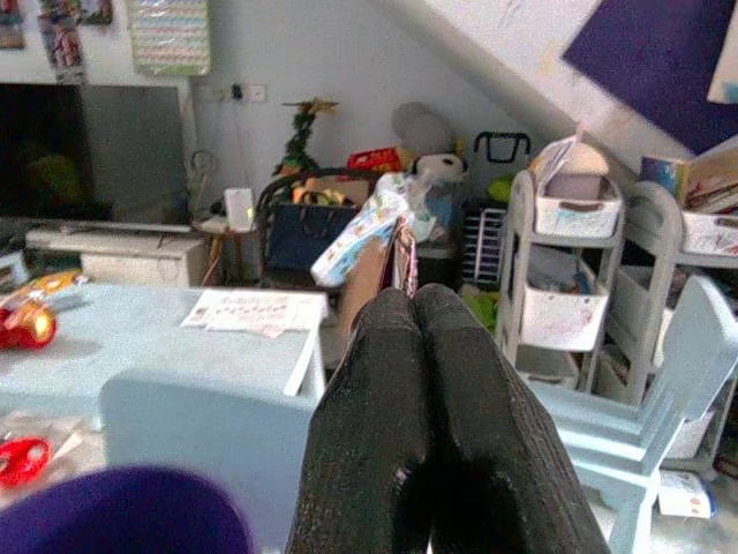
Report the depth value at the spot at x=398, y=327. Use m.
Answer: The spot at x=398, y=327 sits about 0.073m away.
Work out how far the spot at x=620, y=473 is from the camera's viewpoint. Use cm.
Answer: Approximately 91.8cm.
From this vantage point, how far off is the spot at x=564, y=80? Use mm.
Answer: Roughly 1272mm.
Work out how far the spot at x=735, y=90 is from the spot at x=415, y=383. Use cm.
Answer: 153.1cm or so.
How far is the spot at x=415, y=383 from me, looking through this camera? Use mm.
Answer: The depth is 63mm.
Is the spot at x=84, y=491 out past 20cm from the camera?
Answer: Yes.
